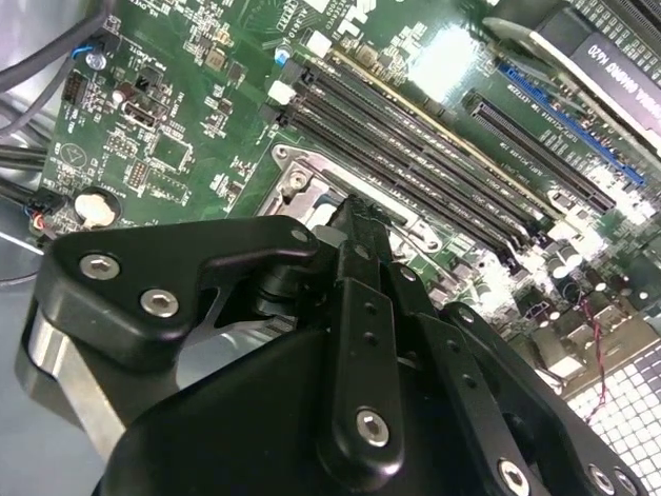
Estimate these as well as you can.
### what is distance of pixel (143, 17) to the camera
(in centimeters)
Looks like 16.7 centimeters.

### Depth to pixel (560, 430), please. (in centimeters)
Somewhere near 8.5 centimeters.

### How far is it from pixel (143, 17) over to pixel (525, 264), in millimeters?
They're about 208 millimeters apart.

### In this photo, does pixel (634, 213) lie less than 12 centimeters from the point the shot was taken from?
no

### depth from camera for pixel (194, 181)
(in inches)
It's roughly 8.2 inches from the lens.

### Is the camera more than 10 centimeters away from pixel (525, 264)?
yes

